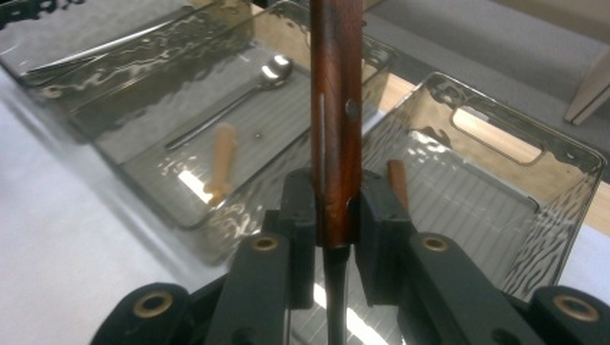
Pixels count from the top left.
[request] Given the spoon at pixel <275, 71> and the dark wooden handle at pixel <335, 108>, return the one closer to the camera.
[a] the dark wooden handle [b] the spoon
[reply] [a]
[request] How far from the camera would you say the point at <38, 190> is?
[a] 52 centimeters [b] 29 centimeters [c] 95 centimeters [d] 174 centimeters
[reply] [b]
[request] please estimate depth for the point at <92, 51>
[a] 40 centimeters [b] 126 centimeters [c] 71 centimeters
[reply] [a]
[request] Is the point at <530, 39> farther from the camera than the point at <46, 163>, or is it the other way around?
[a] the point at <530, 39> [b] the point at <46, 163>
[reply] [a]
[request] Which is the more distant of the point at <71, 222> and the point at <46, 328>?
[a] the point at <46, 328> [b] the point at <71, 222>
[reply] [b]
